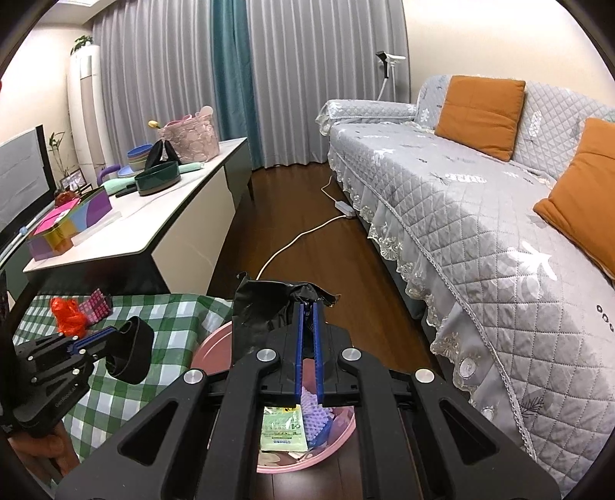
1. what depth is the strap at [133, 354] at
approximately 0.145 metres
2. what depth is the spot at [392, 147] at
approximately 0.714 metres
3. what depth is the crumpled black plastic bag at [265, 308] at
approximately 0.132 metres
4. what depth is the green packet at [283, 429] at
approximately 0.358 metres
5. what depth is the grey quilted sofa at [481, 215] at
approximately 0.304 metres
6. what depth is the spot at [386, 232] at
approximately 0.673 metres
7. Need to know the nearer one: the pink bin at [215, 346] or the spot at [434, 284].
the pink bin at [215, 346]
